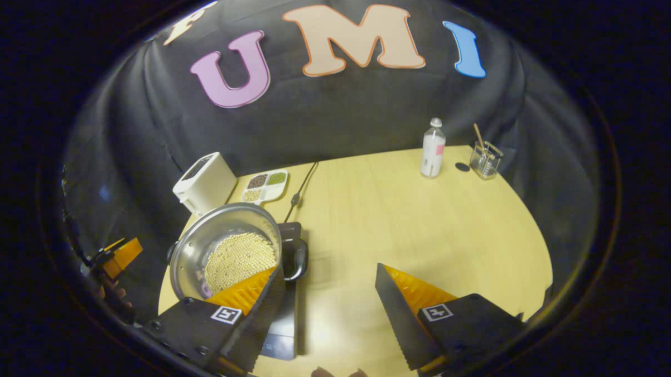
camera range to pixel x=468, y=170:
478 mm
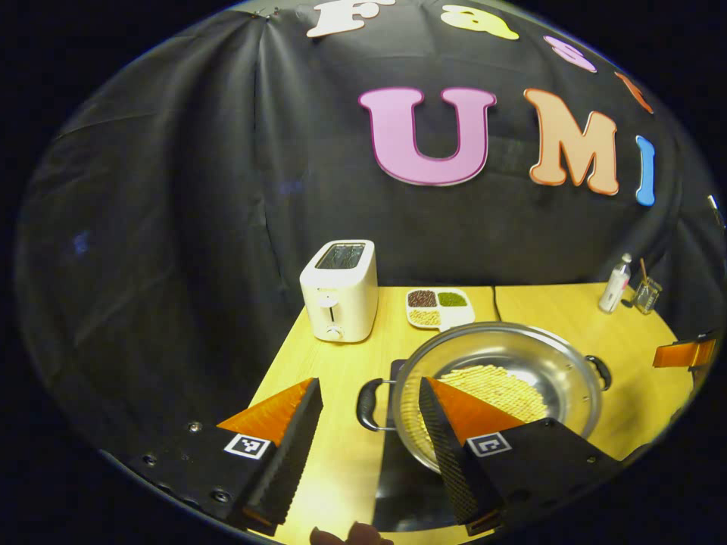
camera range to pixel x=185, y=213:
445 mm
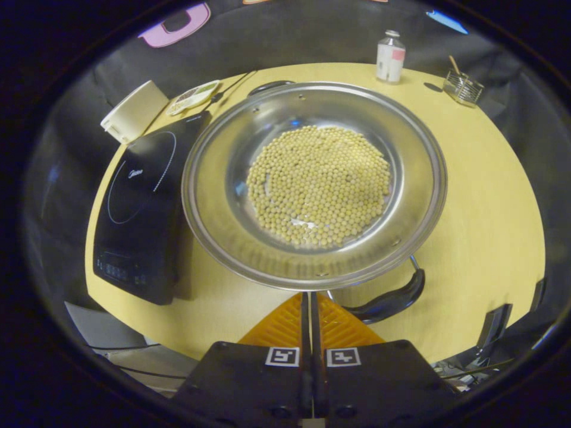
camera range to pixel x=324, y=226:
202 mm
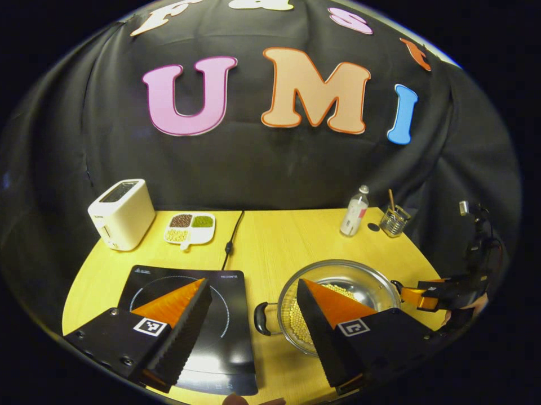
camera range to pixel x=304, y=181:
624 mm
